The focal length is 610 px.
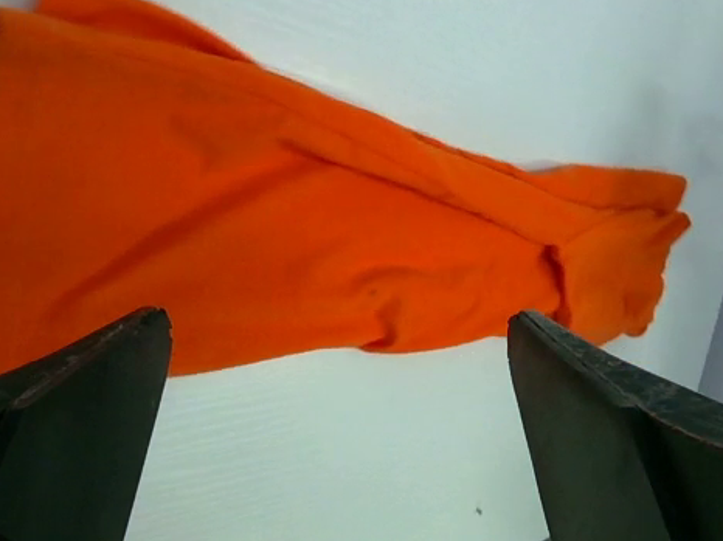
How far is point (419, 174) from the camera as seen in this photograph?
1.041 ft

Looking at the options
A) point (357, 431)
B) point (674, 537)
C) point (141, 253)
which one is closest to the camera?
point (674, 537)

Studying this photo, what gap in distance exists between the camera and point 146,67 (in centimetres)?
21.7

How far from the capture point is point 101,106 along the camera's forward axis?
21.5 cm

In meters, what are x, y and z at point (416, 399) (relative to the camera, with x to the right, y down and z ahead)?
(0.037, 0.086, 0.413)

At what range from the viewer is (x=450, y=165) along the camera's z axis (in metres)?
0.34

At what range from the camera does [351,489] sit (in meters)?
0.39

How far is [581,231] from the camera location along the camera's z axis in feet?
1.53

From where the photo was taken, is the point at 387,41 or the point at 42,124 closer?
the point at 42,124

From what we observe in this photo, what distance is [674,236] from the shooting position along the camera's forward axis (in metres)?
0.57

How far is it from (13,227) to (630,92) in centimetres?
48.8

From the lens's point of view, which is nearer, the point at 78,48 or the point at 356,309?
the point at 78,48

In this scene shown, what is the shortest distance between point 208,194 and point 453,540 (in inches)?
14.94

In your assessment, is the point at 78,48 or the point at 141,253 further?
the point at 141,253

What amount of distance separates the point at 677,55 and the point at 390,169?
410mm

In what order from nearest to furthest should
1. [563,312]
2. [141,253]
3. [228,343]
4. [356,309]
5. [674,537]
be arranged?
1. [674,537]
2. [141,253]
3. [228,343]
4. [356,309]
5. [563,312]

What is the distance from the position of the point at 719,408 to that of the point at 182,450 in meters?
0.26

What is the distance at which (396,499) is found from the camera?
0.43 m

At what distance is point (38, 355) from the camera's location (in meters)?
0.23

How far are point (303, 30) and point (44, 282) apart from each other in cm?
15.8

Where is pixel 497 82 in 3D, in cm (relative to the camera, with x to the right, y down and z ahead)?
(8.8, -12.1, 38.6)

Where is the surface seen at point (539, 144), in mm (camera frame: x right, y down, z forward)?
(129, -92, 437)

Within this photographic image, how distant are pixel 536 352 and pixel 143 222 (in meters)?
0.17
